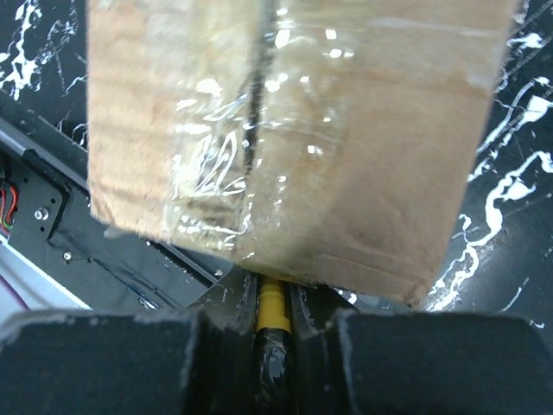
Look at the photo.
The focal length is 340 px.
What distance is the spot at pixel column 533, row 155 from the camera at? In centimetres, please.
About 25.8 cm.
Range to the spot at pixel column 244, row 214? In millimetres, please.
The depth is 93 mm.
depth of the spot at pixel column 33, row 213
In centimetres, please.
That's 38.1 cm.
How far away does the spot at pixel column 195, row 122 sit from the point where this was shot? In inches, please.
It's 3.7 in away.
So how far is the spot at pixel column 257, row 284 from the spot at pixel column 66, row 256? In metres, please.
They're about 0.369 m apart.
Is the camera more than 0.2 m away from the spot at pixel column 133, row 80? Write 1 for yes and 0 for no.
0
